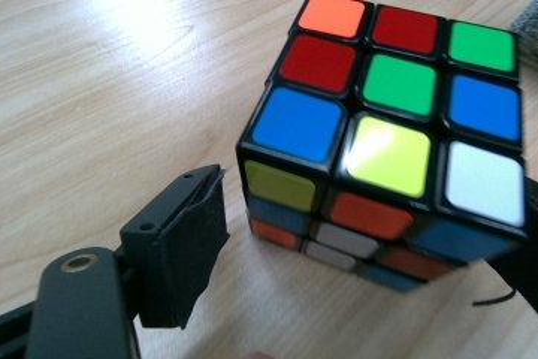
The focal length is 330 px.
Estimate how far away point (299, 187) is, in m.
0.065
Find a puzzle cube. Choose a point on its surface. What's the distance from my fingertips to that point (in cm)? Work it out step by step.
Where the fingertips would meet: pixel (344, 185), depth ≈ 11.2 cm
Puzzle cube: pixel (380, 145), depth ≈ 6.3 cm
Forward = object depth - fingertip depth = 6.3 - 11.2 = -4.9 cm
Right of the fingertips ≈ 0.3 cm
Down from the fingertips ≈ -0.9 cm
Straight-line distance = sqrt(forward^2 + right^2 + down^2) = sqrt((-4.9)^2 + 0.3^2 + (-0.9)^2) = 5.0 cm
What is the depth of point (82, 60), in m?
0.144
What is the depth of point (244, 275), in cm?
10.6
